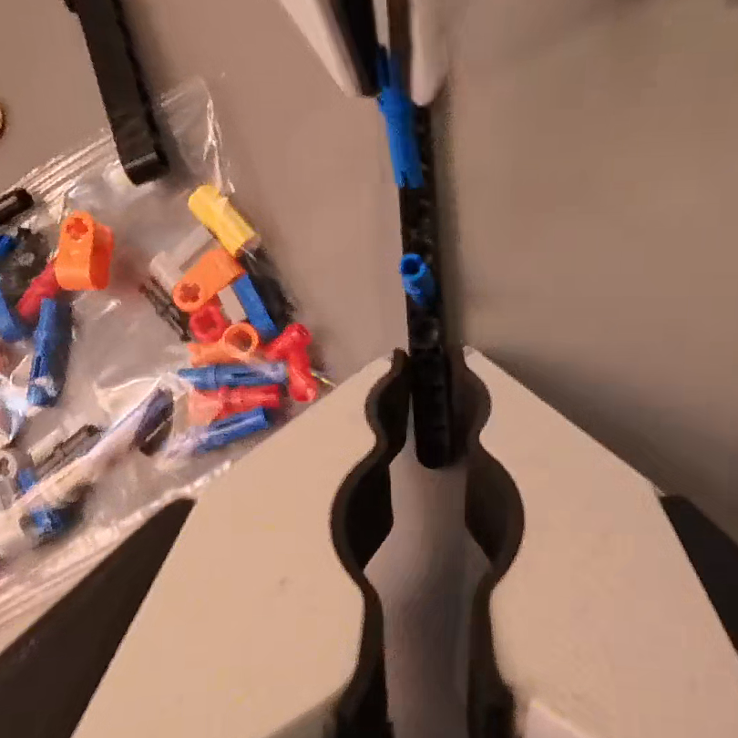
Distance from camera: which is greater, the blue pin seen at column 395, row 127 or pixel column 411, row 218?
pixel column 411, row 218
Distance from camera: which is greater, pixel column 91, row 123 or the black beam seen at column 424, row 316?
pixel column 91, row 123
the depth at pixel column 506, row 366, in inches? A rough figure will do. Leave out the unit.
6
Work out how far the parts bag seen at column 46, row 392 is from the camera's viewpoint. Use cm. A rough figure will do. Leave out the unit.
17
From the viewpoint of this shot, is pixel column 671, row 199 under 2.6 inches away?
no
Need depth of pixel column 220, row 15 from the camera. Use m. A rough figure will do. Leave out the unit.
0.18
